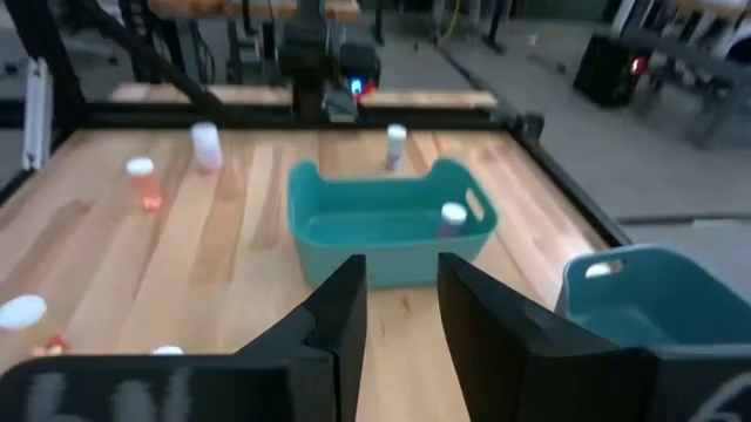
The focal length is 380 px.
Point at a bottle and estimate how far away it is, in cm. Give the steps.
Pixel: (204, 133)
Edge pixels: (202, 122), (211, 172)
Size in the image = sqrt((211 - 202)^2 + (172 - 122)^2) = 51 px
True size ≈ 6.7 cm
Distance from the camera = focal length * true size / size in the image = 380 * 6.7 / 51 = 49.9 cm
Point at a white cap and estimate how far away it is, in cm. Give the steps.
Pixel: (21, 311)
Edge pixels: (23, 295), (23, 328)
Size in the image = 328 - 295 = 33 px
True size ≈ 2.4 cm
Distance from the camera = focal length * true size / size in the image = 380 * 2.4 / 33 = 27.6 cm
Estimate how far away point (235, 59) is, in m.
2.365
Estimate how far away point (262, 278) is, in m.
0.385
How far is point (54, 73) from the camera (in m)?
0.531
